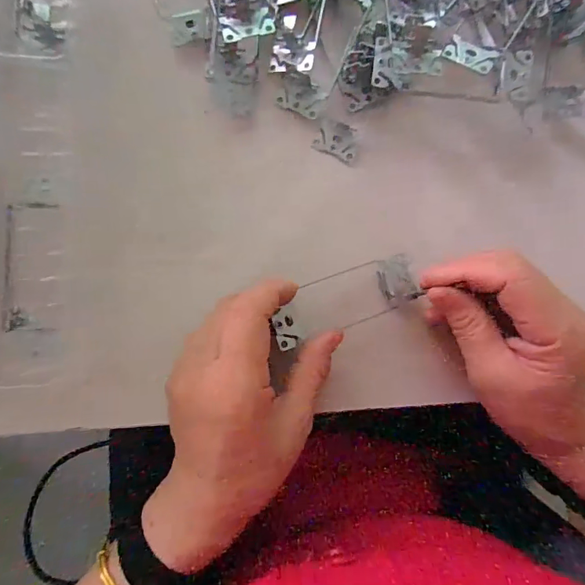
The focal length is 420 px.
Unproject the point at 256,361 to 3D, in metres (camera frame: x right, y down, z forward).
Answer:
(-0.019, 0.037, 0.224)

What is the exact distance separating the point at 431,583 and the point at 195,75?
359 millimetres

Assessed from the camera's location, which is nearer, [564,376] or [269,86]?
[564,376]

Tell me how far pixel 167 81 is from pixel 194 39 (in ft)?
0.122

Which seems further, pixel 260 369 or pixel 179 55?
pixel 179 55

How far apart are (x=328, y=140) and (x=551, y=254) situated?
0.201 meters

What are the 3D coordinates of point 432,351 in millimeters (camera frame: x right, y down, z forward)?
(97, 41, 294)

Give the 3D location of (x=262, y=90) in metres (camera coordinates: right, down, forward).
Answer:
(-0.021, -0.142, 0.298)

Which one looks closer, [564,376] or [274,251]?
[564,376]

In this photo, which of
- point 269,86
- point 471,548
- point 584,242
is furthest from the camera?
point 584,242

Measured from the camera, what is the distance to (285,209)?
0.296 metres

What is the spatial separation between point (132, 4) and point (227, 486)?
304 millimetres

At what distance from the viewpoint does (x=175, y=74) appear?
283 mm

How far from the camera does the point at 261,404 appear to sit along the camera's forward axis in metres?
0.233

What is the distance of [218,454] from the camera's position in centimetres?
22.7

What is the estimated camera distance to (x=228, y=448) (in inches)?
8.88

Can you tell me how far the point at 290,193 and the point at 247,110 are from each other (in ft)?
0.214

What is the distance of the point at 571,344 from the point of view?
0.761ft

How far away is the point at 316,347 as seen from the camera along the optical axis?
0.260 metres

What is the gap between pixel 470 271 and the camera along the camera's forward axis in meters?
0.247

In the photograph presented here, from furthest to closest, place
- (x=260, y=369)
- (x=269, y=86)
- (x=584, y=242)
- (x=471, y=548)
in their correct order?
(x=584, y=242)
(x=269, y=86)
(x=471, y=548)
(x=260, y=369)

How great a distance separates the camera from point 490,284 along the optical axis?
0.242 metres
